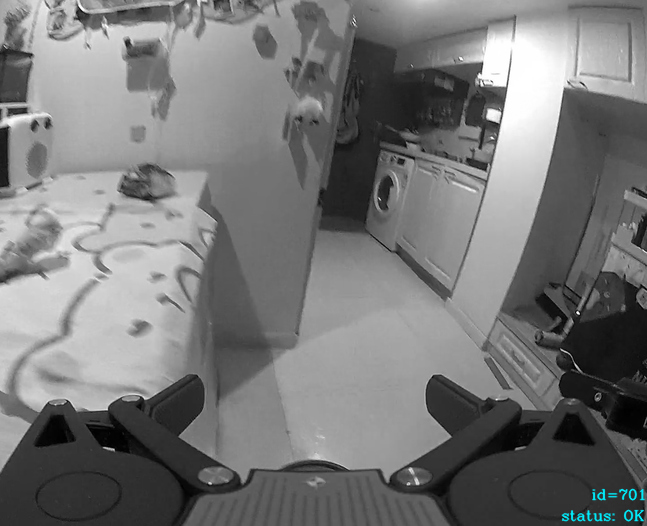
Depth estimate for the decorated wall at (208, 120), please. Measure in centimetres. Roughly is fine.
104
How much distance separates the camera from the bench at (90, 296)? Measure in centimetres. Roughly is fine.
30
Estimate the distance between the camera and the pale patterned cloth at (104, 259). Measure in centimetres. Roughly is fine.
39
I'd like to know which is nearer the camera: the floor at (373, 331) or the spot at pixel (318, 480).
spot at pixel (318, 480)
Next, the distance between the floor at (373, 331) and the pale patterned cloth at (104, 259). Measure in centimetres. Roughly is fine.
151
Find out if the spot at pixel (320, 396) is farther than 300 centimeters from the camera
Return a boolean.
False
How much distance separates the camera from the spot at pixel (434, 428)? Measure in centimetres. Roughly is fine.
116
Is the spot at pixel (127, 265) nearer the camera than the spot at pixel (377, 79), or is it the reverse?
spot at pixel (127, 265)
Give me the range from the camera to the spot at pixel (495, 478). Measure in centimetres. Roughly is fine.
5
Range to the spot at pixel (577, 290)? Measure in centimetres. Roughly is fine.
158
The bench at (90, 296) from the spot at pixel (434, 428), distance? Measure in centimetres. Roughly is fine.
127
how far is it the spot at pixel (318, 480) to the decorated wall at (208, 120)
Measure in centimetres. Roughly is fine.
118
